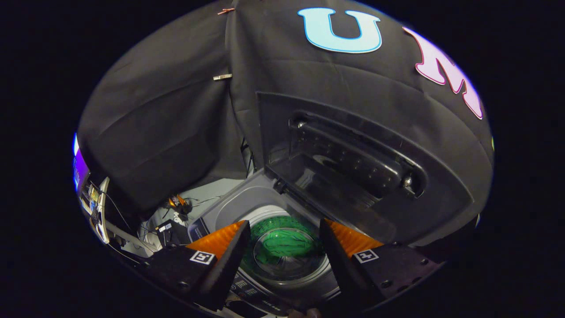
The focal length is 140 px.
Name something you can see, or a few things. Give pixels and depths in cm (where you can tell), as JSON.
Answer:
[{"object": "pale floor", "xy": [207, 194], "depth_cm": 96.6}, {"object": "drum", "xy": [265, 223]}, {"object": "control panel", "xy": [247, 289]}]

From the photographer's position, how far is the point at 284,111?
0.189 meters

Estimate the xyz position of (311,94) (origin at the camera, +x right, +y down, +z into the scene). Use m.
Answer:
(0.098, -0.312, 0.487)

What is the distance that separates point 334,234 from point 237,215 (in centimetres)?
23.2

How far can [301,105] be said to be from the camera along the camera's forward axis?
0.535ft

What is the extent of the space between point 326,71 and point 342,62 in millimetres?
76

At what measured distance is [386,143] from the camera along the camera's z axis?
111 millimetres

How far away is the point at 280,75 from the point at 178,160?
844mm

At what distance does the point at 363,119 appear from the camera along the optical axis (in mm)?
119

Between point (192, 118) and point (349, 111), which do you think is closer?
point (349, 111)

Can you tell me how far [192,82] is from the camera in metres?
0.529

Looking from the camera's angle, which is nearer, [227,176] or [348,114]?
[348,114]

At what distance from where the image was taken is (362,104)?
0.395m

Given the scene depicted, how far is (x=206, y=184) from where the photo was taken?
102.4 centimetres

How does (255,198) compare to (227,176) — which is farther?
(227,176)

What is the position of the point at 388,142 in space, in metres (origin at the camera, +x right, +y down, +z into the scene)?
(0.095, -0.024, 0.109)

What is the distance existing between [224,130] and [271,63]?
1.928ft

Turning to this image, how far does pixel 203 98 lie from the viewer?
64.4cm
